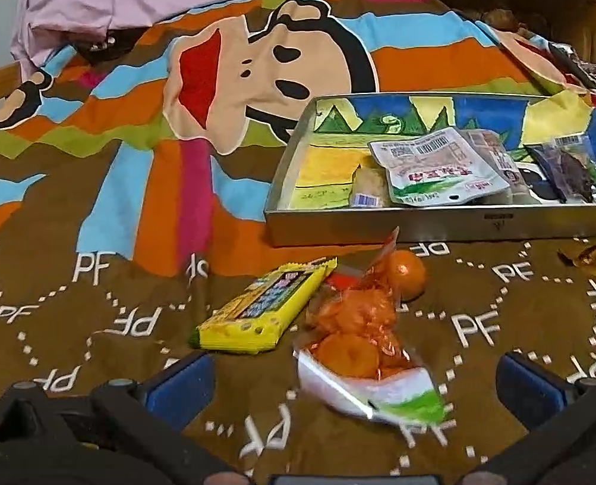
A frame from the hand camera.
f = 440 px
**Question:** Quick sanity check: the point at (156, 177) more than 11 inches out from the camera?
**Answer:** yes

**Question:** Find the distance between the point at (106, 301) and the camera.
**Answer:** approximately 11.1 inches

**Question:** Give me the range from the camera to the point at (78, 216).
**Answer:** approximately 13.0 inches

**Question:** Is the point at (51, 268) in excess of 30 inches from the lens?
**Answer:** no

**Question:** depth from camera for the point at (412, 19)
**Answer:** approximately 23.8 inches

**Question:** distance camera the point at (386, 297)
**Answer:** approximately 10.4 inches

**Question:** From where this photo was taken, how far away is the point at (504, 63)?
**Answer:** approximately 21.8 inches

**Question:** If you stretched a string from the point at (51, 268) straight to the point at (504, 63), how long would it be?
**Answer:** approximately 24.1 inches

